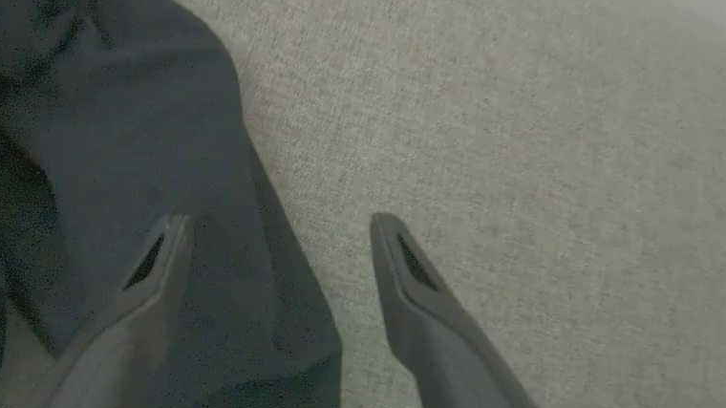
Work out how far the point at (526, 257) is from the camera's viewpoint. Answer in mm. A rough figure will do. 185
I need to know which is nearer the camera, the point at (275, 60) or the point at (579, 94). point at (275, 60)
From the camera's point of view, is the point at (612, 401) more than 390 mm away? Answer yes or no. no
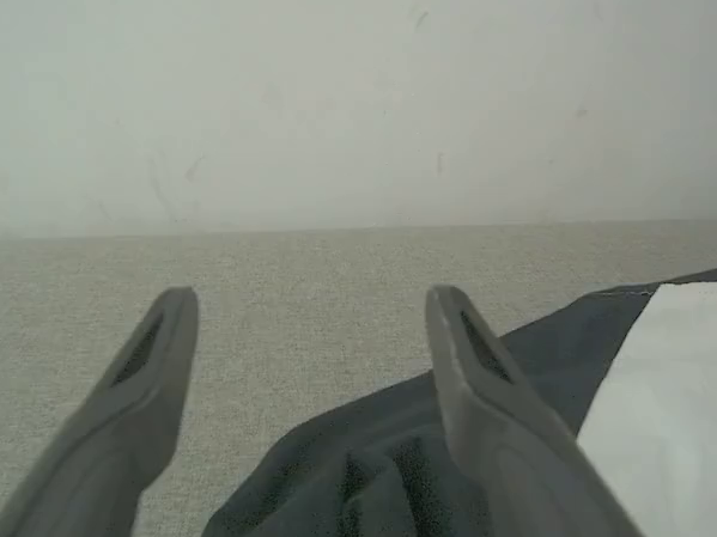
Work out how far the point at (706, 16) is from the camera's viewpoint. Answer in mm. A rough figure will do. 493
I need to know which is nearer the camera, the point at (43, 392) or the point at (370, 154). point at (43, 392)
From the camera's point of view, is the point at (31, 181) more than 400 mm away? Answer yes or no. yes
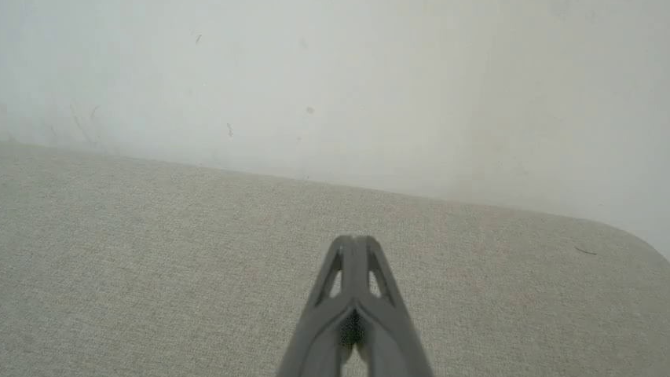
Work out how far the point at (623, 190) is from the camera's viewpoint. Answer in mm. A rough figure will do. 516
I need to know which is nearer the camera, the point at (199, 189) or the point at (516, 155). point at (199, 189)
From the camera's point of view, is the point at (391, 90) more than 300 mm away? Answer yes or no. yes
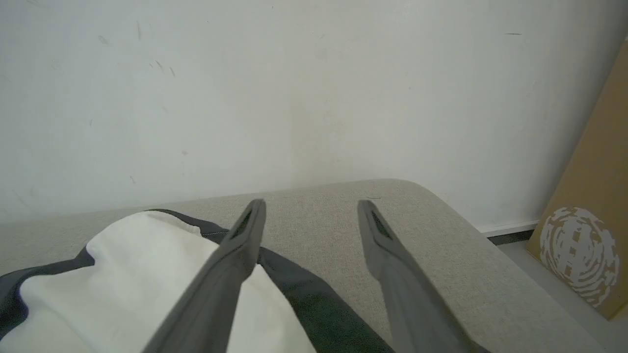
Work out how far the point at (514, 140) is from the camera's viewpoint. Answer in mm. A rough figure will do. 567
I need to know which is nearer the camera, the point at (123, 116) or the point at (497, 234). point at (123, 116)
From the camera's point of view, is the point at (496, 153) more than 300 mm away? Answer yes or no. yes
